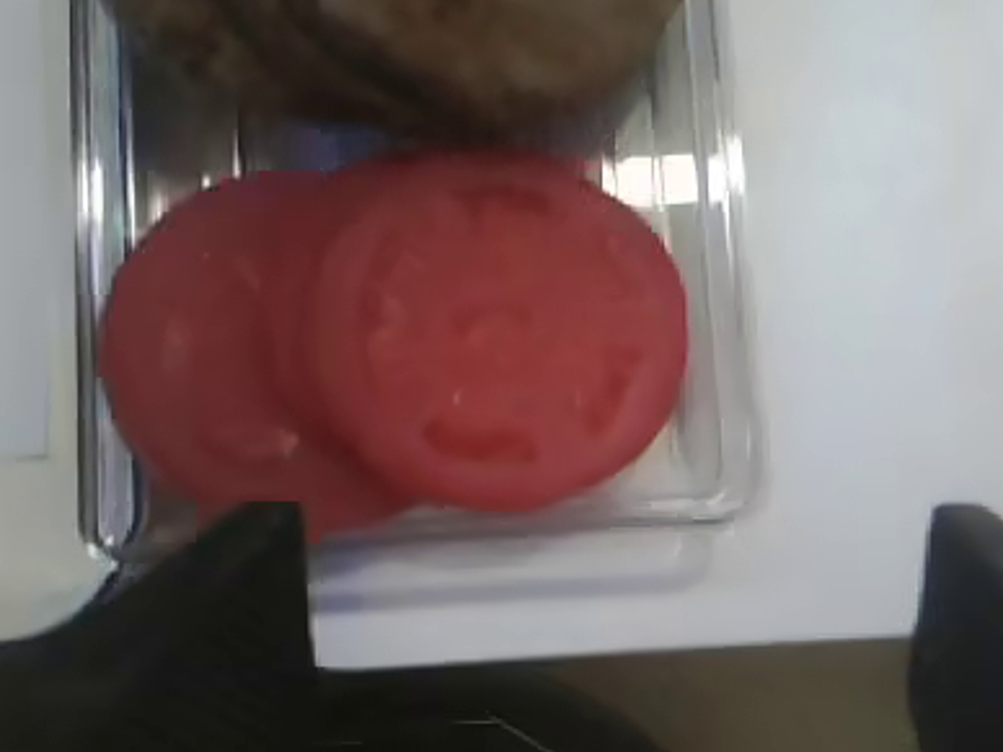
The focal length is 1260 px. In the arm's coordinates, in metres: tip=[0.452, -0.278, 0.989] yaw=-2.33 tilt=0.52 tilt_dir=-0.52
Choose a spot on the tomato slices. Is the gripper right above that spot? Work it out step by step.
Tomato slices: pixel (407, 339)
Going straight down, the gripper lands at: (703, 537)
Gap right in the image: about -0.058 m
Gap up in the image: about 0.040 m
Image right, in the arm's axes = (cos(yaw), sin(yaw)) = (cos(-2.33), sin(-2.33)) = (-0.688, -0.725)
Image up, in the arm's axes = (-sin(yaw), cos(yaw)) = (0.725, -0.688)
Move = gap right * image right + gap up * image up = -0.058 * (-0.688, -0.725) + 0.040 * (0.725, -0.688) = (0.069, 0.015) m
Goal = tip + move = (0.452, -0.278) + (0.069, 0.015) = (0.521, -0.263) m
Distance to move = sqrt(0.069^2 + 0.015^2) = 0.071 m
Lined up (within 0.02 m)? 0.071 >= 0.02, so no
